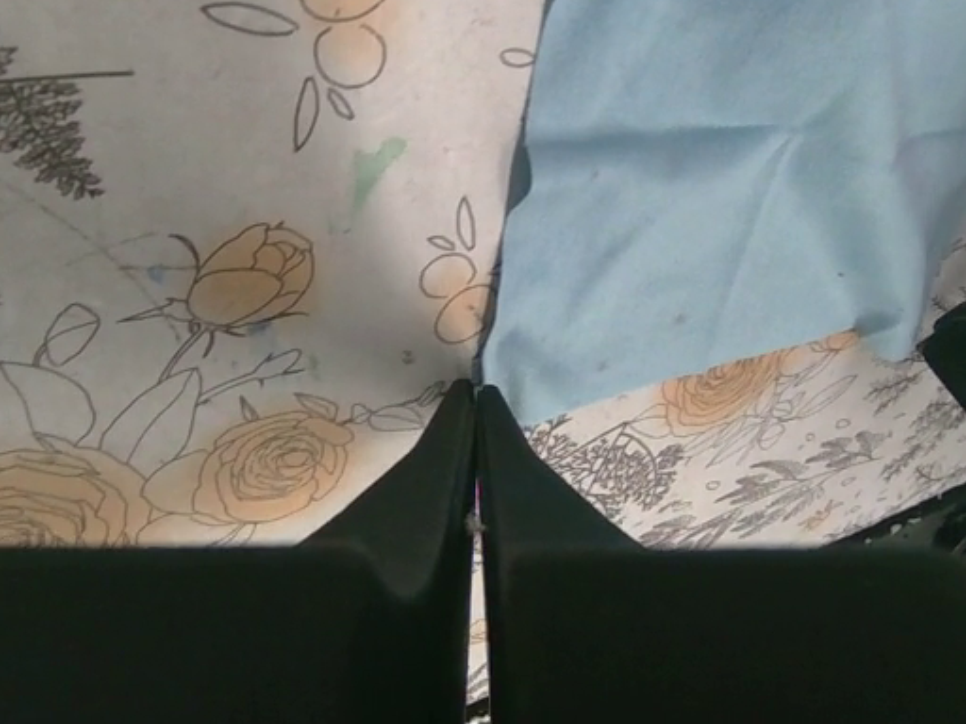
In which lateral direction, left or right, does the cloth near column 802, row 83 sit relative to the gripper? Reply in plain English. For the cloth near column 802, row 83, it's right.
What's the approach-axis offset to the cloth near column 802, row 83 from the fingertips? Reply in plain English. 0.043 m ahead.
